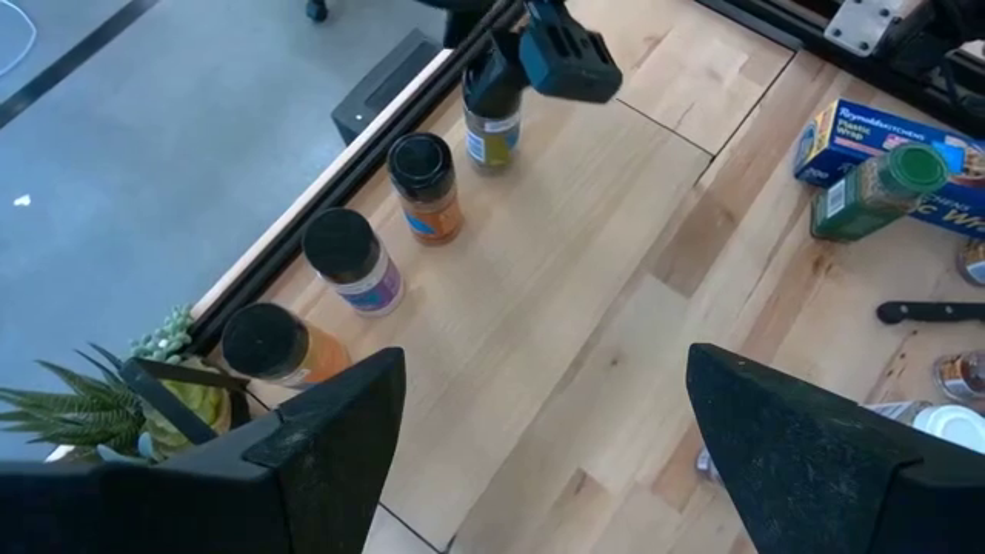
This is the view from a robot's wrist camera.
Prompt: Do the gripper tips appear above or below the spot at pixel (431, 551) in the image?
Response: Above

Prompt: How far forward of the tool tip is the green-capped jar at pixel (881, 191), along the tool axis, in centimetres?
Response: Roughly 29.7 centimetres

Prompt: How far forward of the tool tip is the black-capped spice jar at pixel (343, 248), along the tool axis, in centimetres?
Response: Roughly 19.7 centimetres

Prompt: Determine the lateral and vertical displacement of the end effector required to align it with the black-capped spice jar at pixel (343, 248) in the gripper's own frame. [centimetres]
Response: 10.4 centimetres left, 3.0 centimetres down

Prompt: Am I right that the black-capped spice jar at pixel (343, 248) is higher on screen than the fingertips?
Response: Yes

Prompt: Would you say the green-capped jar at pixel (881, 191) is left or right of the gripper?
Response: Right

